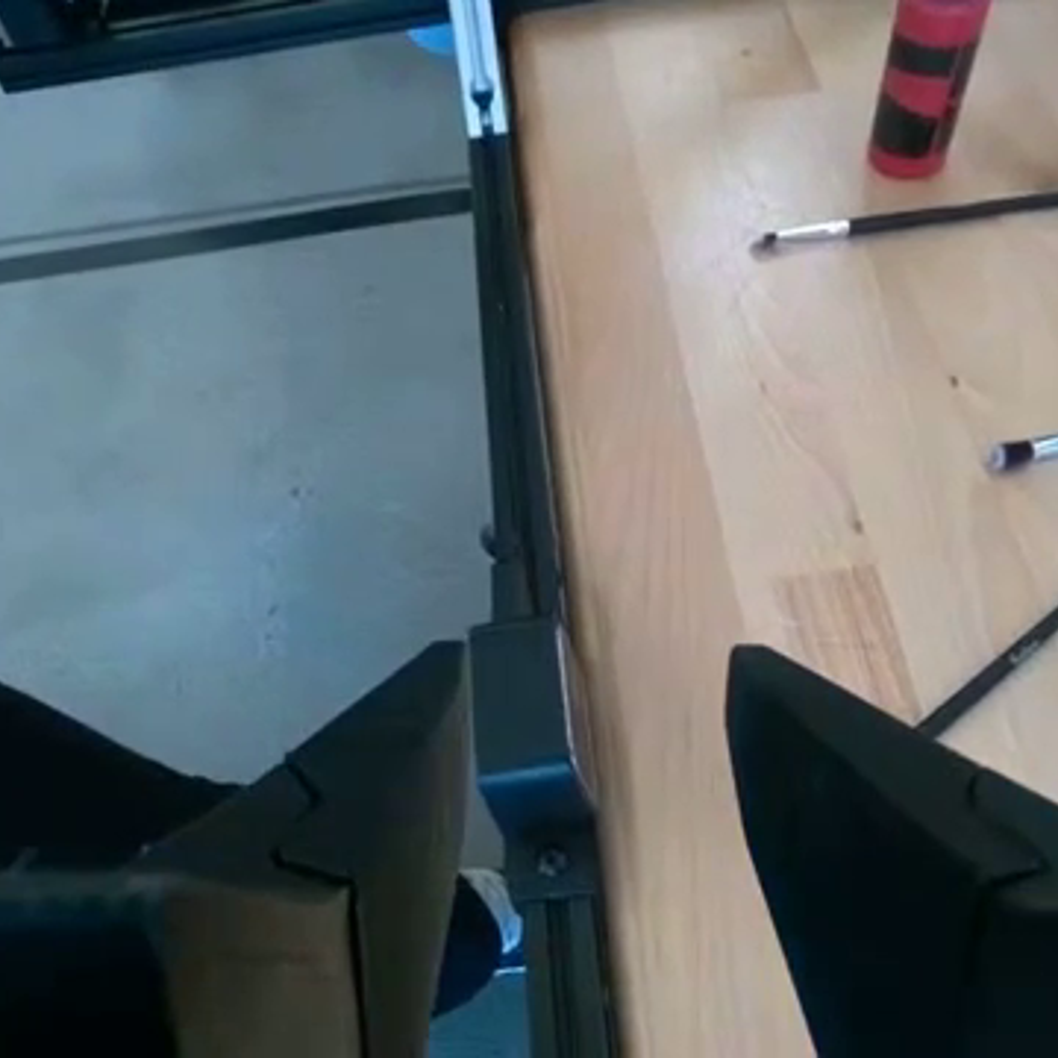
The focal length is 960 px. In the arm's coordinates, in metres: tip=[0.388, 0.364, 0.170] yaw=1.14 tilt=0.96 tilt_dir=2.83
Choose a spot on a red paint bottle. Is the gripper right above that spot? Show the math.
Red paint bottle: at (930, 104)
Where the gripper would land: (663, 960)
Error right in the image ≈ 0.131 m
Error up in the image ≈ 0.310 m
Image right, in the arm's axes = (cos(yaw), sin(yaw)) = (cos(1.14), sin(1.14)) = (0.418, 0.909)
Image up, in the arm's axes = (-sin(yaw), cos(yaw)) = (-0.909, 0.418)
Move = error right × image right + error up × image up = 0.131 × (0.418, 0.909) + 0.310 × (-0.909, 0.418) = (-0.227, 0.249) m
Goal = tip + move = (0.388, 0.364) + (-0.227, 0.249) = (0.161, 0.613) m
Length of the move = √((-0.227)² + 0.249²) = 0.337 m
Lined up (within 0.02 m)? 0.337 ≥ 0.02, so no
